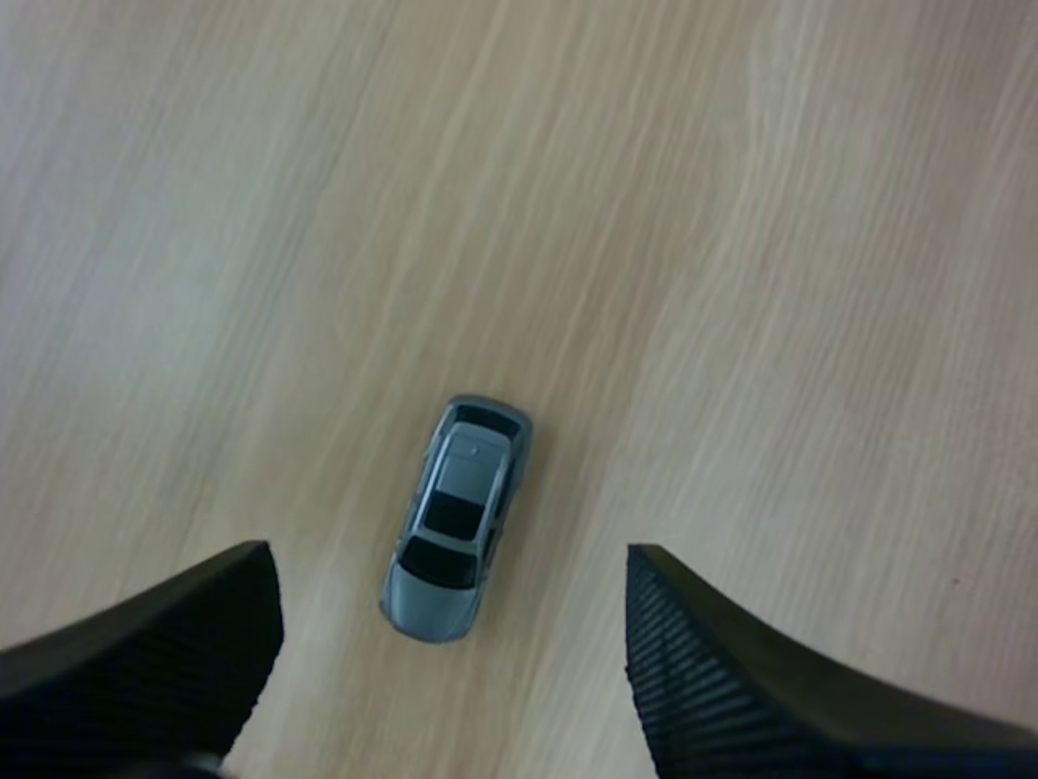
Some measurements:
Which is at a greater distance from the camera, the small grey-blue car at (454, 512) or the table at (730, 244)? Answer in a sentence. From the camera's viewpoint, the farther of the small grey-blue car at (454, 512) and the table at (730, 244) is the table.
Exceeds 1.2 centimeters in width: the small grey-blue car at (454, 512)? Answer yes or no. Yes
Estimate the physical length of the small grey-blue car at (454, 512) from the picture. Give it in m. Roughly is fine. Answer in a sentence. The longest visible dimension of the small grey-blue car at (454, 512) is 0.07 meters.
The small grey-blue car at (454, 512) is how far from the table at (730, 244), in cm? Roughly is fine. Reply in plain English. Straight-line distance, the table at (730, 244) to the small grey-blue car at (454, 512): 12 centimeters.
